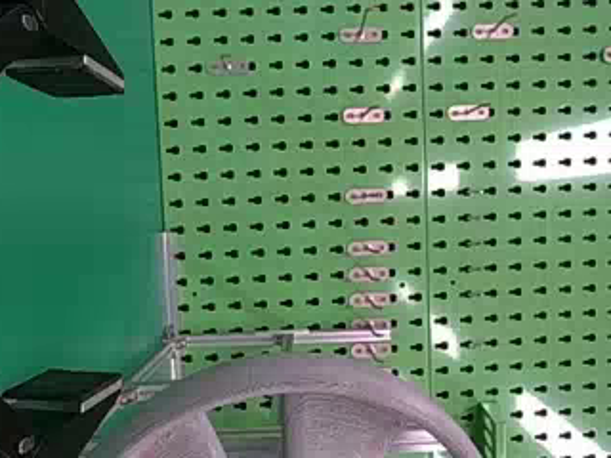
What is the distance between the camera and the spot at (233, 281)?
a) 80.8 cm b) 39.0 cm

a) 80.8 cm

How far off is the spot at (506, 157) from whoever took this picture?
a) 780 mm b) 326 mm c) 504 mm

a) 780 mm

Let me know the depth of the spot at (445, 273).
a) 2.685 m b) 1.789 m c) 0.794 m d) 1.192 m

c) 0.794 m

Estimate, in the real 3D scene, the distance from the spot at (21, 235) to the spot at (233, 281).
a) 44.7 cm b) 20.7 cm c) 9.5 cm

a) 44.7 cm

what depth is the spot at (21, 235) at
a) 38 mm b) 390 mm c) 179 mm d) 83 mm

b) 390 mm

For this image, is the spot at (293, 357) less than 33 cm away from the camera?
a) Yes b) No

a) Yes

